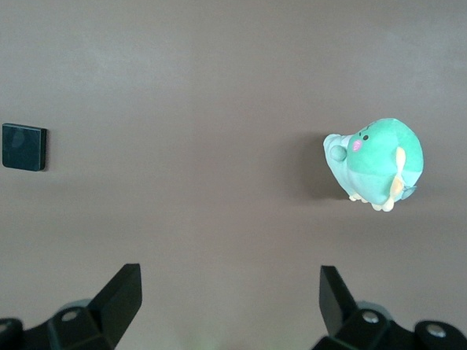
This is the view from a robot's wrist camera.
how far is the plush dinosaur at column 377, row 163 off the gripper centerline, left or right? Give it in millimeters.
183 mm to the right
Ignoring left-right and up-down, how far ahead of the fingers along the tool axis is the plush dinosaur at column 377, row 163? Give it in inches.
Approx. 10 in
